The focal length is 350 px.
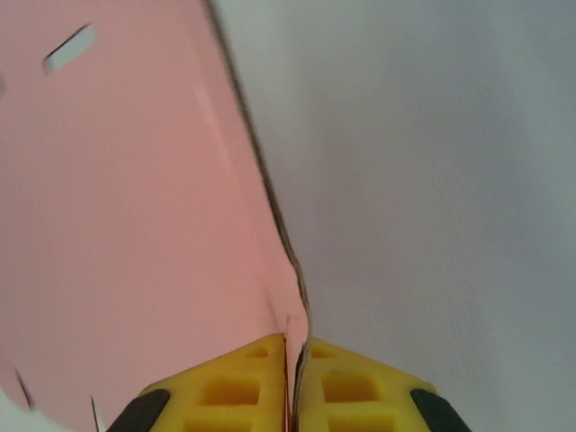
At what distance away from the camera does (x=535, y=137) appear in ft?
0.80

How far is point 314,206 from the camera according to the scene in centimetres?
25.4

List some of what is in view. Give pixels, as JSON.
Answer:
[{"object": "card", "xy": [136, 217]}]

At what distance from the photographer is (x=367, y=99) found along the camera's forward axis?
0.27 metres

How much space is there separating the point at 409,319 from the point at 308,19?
0.797 ft

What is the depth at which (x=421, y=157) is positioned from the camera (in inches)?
9.89

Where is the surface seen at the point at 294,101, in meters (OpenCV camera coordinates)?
(0.004, -0.088, 0.272)

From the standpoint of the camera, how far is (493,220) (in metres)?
0.24

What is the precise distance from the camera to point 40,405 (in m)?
0.24

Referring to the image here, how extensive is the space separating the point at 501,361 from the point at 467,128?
158 mm

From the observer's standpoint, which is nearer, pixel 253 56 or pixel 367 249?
pixel 367 249

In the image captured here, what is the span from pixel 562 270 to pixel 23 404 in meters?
0.37

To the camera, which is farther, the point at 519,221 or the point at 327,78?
the point at 327,78

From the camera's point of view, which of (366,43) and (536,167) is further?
(366,43)

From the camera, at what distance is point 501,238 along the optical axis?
0.23m

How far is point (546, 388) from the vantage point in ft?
0.70

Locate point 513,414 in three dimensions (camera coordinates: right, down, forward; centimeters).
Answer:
(13.7, 12.2, 21.3)

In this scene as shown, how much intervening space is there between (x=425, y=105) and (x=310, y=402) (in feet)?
0.81
